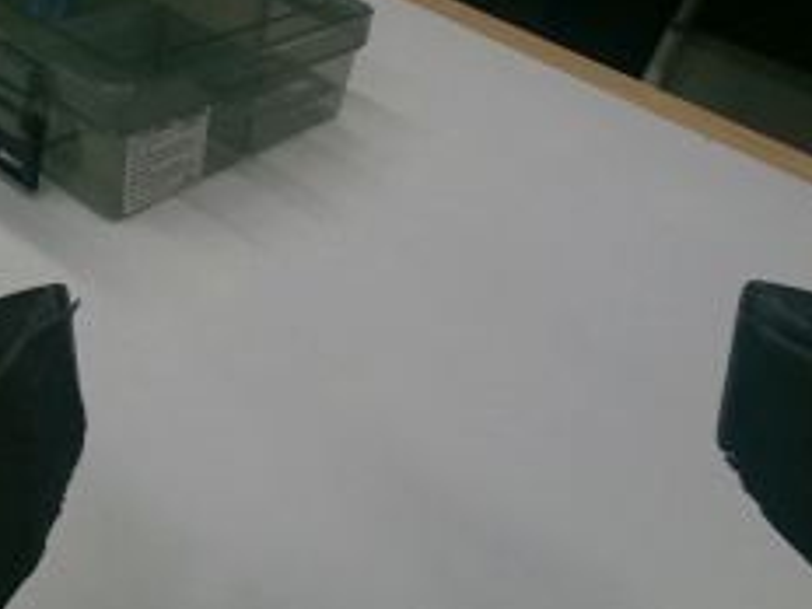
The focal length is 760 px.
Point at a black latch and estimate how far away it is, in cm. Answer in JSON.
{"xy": [8, 124], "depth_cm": 22.5}
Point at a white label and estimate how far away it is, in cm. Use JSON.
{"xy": [166, 148], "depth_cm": 23.3}
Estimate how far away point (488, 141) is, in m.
0.333
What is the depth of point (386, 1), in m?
0.444
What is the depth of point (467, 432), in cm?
20.1
